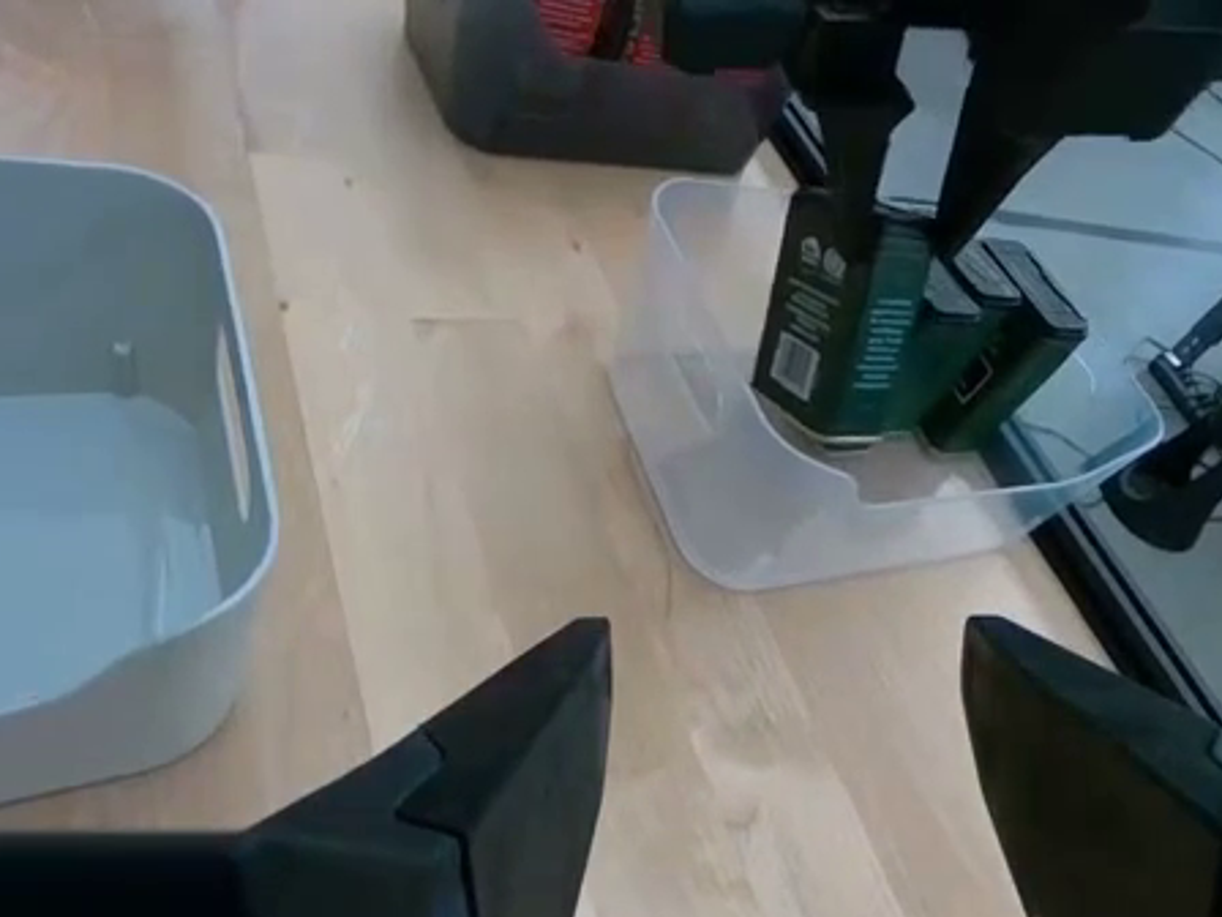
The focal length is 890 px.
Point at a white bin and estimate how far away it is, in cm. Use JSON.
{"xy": [47, 492], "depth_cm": 24.8}
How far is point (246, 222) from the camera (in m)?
0.342
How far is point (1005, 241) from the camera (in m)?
0.381
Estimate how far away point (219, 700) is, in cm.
21.0
